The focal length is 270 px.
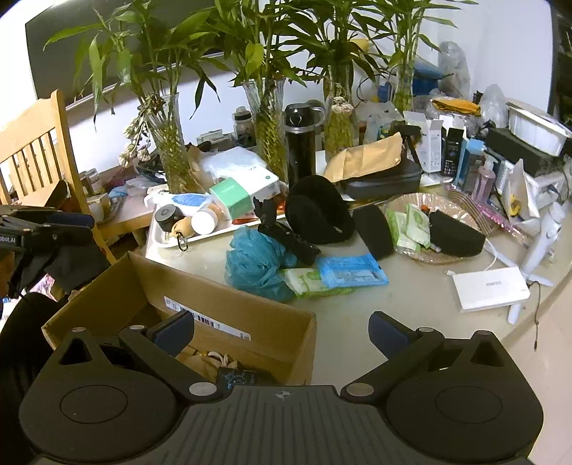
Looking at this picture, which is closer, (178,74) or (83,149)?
(178,74)

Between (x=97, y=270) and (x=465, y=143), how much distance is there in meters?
1.098

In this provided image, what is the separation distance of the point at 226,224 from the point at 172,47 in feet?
1.365

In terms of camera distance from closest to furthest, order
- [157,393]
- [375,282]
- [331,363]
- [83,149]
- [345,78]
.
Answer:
[157,393] < [331,363] < [375,282] < [345,78] < [83,149]

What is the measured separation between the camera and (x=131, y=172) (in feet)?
3.249

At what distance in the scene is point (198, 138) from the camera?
3.385ft

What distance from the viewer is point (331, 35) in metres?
0.560

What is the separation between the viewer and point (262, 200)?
59.1 centimetres

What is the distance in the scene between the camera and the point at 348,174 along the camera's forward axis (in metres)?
0.580

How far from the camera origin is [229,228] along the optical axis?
0.583 meters

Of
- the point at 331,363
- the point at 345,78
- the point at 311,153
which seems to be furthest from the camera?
the point at 345,78

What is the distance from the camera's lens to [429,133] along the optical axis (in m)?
0.632

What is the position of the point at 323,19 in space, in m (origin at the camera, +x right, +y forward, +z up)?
(0.106, 0.513, 0.609)

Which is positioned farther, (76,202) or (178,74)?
(76,202)

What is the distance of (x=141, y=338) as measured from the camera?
75mm

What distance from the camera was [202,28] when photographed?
395 mm

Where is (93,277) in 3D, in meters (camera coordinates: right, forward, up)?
(-0.514, 0.595, -0.077)

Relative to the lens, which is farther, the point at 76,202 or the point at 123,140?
the point at 123,140

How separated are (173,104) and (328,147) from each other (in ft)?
1.542

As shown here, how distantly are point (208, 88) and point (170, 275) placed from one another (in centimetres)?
103.3

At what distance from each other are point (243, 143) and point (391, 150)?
60.0 centimetres

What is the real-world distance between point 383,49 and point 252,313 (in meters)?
1.431

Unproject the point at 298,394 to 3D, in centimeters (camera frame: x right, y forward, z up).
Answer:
(0.4, 5.6, -3.4)
